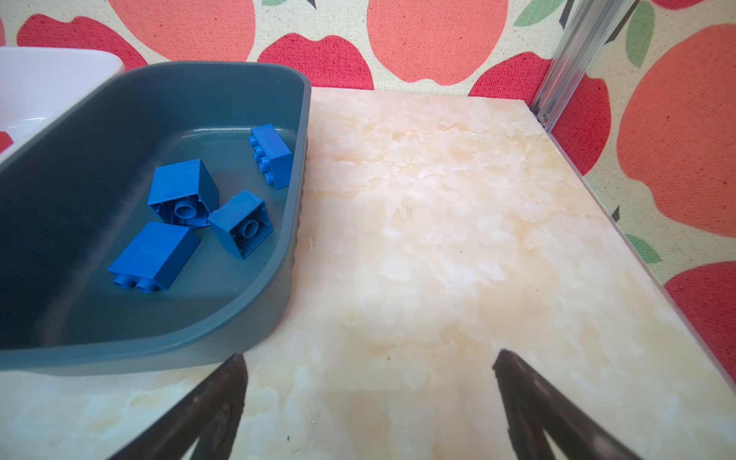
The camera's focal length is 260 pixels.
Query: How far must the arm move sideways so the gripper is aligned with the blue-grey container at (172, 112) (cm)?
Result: 19.0cm to the left.
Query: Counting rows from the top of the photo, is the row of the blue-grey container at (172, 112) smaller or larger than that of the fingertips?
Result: Smaller.
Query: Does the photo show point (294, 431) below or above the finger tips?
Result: Below.
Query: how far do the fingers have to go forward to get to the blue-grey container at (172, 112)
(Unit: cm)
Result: 20.8cm.
